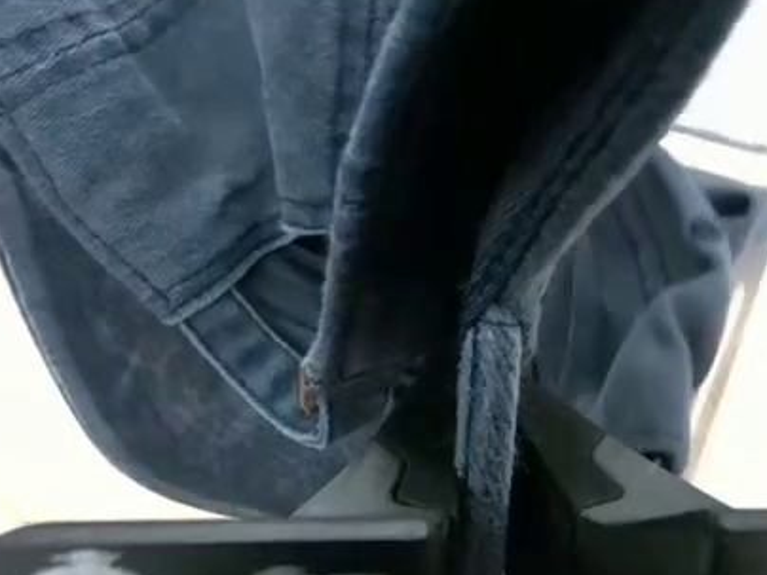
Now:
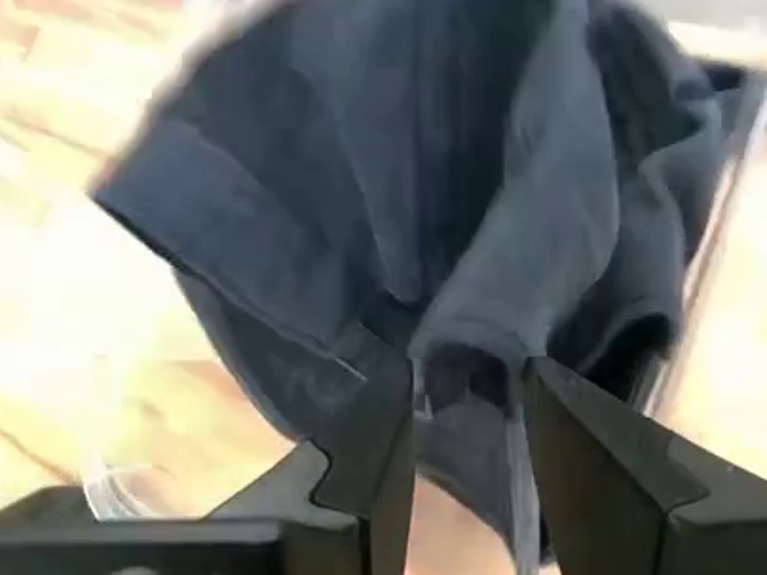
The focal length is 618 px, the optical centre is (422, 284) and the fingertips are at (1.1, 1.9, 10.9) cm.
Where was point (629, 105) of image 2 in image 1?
[642, 231]
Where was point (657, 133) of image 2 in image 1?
[670, 264]
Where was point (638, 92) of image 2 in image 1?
[653, 221]
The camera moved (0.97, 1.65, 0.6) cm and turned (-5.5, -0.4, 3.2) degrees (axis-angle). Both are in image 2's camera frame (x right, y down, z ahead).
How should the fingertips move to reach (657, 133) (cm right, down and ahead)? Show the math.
Same point in image 1: (670, 264)
Lens distortion: small
Without the rotation = (670, 264) rotated by (5.5, 0.4, -3.2) degrees = (674, 190)
Shift in y = 190 - 133 = 57 px
Pixels from centre = 190 - 284 = -94 px
Depth = (focal length × move down - pixels from centre × move ahead) / shift = (618 × 1.65 - (-94) × 0.6) / 57 = (1019.7 - (-56.4)) / 57 = 1076.1 / 57 = 18.9 cm
Right of the camera = (x - centre x) × depth / focal length = (657 - 422) × 18.9 / 618 = 7.2 cm
Down from the camera = (y - centre y) × depth / focal length = (133 - 284) × 18.9 / 618 = -4.6 cm
From the fingertips = (right, down, depth) - fingertips = (7.2, -4.6, 18.9) - (1.1, 1.9, 10.9) = (6.1, -6.5, 8.0) cm
Would the fingertips close on that exact spot? no
